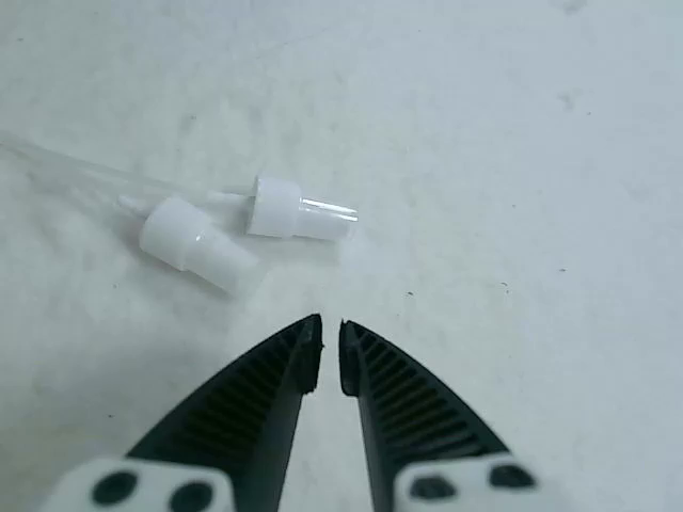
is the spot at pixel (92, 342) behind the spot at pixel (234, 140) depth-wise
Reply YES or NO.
NO.
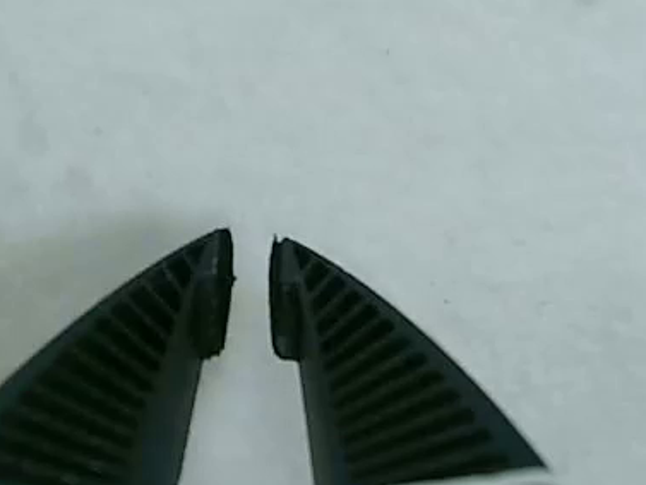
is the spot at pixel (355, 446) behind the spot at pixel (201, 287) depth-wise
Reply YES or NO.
NO.
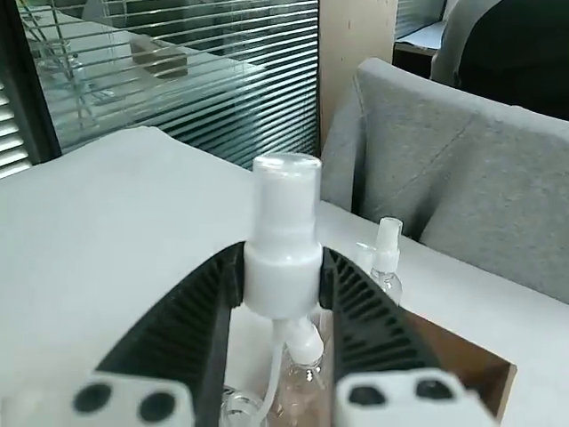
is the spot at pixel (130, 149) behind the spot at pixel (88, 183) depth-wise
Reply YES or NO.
YES.
